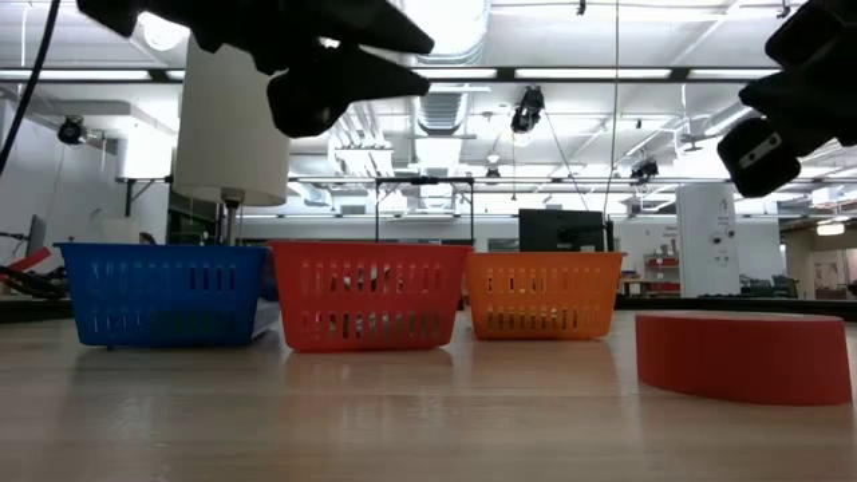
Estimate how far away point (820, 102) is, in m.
0.28
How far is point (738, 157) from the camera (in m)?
0.39
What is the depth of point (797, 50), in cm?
33.9
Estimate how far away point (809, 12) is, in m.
0.33
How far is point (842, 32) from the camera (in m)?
0.29
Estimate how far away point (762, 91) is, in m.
0.28
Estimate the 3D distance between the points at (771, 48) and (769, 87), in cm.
10.9
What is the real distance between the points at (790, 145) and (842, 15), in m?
0.09
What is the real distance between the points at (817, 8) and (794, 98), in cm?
10.4
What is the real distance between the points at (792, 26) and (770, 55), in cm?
2.3
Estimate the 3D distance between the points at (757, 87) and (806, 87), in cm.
2.9
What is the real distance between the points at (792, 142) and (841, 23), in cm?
8.8
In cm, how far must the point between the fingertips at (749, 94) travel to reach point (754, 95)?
0.5
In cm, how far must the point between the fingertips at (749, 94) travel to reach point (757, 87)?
0.5
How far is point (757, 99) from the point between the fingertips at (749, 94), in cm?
0.6
